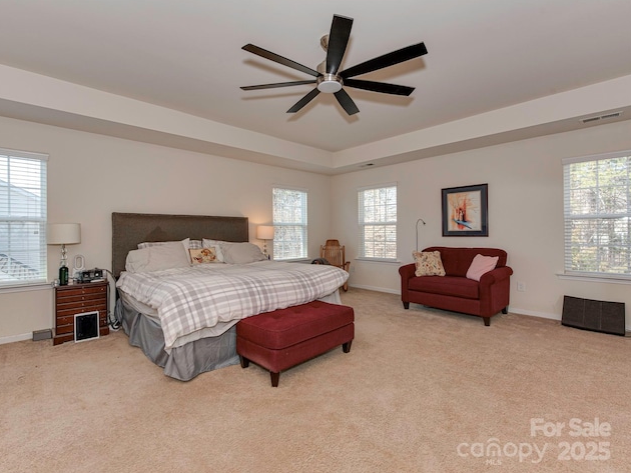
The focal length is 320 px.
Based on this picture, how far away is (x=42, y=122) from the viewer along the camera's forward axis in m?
3.70

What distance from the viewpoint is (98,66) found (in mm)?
3038

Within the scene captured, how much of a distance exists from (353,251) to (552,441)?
5.08m

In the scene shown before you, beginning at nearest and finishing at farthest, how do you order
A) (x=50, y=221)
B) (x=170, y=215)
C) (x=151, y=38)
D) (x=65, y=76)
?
(x=151, y=38)
(x=65, y=76)
(x=50, y=221)
(x=170, y=215)

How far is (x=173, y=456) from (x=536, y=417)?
7.34 feet

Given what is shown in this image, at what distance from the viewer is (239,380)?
2636 mm

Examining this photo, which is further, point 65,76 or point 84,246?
point 84,246

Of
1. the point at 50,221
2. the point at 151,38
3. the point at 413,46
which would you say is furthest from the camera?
the point at 50,221

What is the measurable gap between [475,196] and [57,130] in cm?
580

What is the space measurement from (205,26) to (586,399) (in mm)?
3950

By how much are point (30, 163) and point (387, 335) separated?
4.61 m

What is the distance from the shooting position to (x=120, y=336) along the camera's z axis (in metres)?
3.82

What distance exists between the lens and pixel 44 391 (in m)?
2.46

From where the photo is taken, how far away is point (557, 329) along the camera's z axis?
3.91m

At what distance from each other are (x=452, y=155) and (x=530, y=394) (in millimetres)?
3948

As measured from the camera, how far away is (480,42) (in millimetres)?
2712

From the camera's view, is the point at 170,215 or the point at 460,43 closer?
the point at 460,43

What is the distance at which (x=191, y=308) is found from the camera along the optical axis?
263 centimetres

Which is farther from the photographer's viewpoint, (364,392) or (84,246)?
(84,246)

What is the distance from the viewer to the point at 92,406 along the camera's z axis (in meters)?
2.25

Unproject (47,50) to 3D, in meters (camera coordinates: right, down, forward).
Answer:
(-2.33, -1.62, 2.78)

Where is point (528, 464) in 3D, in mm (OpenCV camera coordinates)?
(1119, 1202, 1696)

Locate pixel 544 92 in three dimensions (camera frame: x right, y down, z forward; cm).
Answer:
(261, -165, 369)
